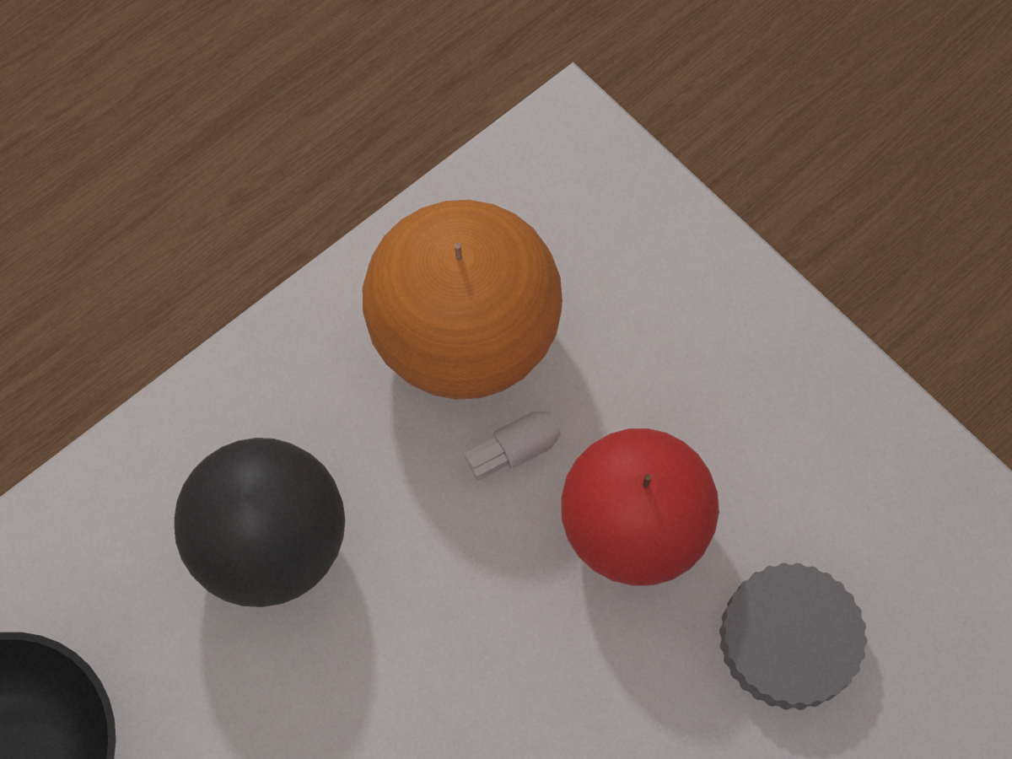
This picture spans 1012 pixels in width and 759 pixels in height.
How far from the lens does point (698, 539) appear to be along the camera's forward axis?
529 mm

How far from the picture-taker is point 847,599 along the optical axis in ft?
1.803

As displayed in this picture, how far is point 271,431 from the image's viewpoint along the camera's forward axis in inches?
23.35

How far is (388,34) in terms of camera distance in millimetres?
1560

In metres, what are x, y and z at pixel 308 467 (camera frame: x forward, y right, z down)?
(0.531, -0.076, 0.034)

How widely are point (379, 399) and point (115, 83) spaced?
107.1 centimetres

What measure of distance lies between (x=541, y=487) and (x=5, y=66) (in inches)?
47.03

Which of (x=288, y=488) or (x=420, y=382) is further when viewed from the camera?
(x=420, y=382)

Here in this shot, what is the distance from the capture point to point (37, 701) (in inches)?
21.54

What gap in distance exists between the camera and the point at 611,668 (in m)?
0.554

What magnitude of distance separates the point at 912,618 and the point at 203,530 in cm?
28.6

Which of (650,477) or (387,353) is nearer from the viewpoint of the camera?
(650,477)

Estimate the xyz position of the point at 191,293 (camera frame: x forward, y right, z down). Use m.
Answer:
(1.441, -0.331, -0.091)

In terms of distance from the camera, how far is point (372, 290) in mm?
553

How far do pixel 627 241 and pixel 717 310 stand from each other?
0.052 m

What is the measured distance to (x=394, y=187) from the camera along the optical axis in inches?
58.50
